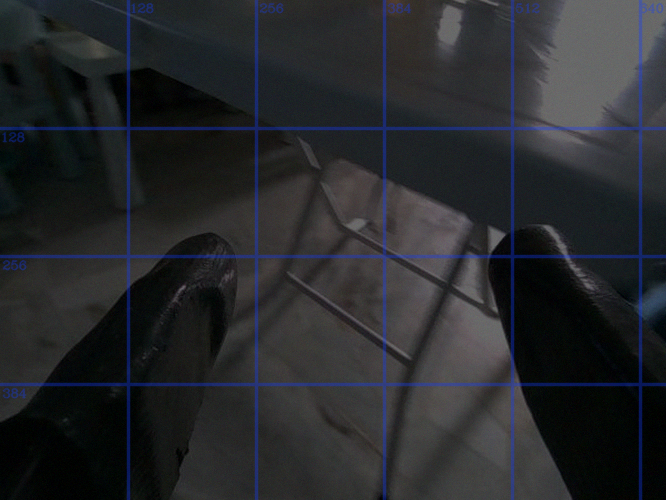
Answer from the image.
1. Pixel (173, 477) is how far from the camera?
It's about 7.4cm away.
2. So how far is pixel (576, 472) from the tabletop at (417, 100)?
Roughly 18.9cm in a straight line.
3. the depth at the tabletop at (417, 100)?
The depth is 22.6cm.
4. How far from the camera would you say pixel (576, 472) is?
Somewhere near 7.3cm.
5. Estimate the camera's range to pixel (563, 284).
Estimated at 7.7cm.
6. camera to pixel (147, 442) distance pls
It's 6.3cm away.
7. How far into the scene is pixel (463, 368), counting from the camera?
Maybe 97.4cm.
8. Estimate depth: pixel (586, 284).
That's 7.5cm.
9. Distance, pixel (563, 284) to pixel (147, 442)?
About 7.0cm, straight-line.
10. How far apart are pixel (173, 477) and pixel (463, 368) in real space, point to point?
It's about 97.7cm.
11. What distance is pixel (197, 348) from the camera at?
About 8.0cm.
